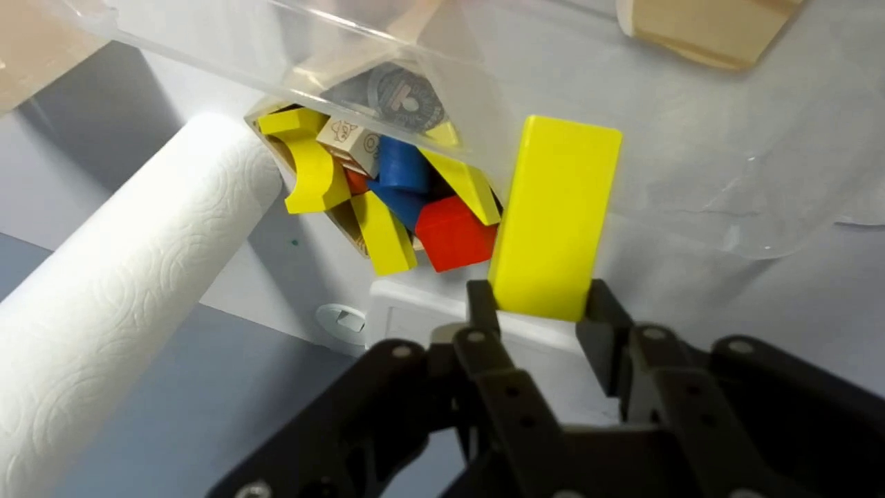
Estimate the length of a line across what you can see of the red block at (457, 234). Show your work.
Actual size: about 4.4 cm
Endpoints: (446, 198), (467, 266)
Size in the image = sqrt((467 - 446)^2 + (266 - 198)^2) = 71 px
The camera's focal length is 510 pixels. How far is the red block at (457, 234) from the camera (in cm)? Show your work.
Distance from the camera = focal length * actual size / size in the image = 510 * 4.4 / 71 = 31.6 cm
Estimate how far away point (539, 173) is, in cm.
15.8
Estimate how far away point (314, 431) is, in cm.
9.3
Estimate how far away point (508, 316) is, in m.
0.496
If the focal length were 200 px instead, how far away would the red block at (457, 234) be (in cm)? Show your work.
Distance from the camera = focal length * actual size / size in the image = 200 * 4.4 / 71 = 12.4 cm
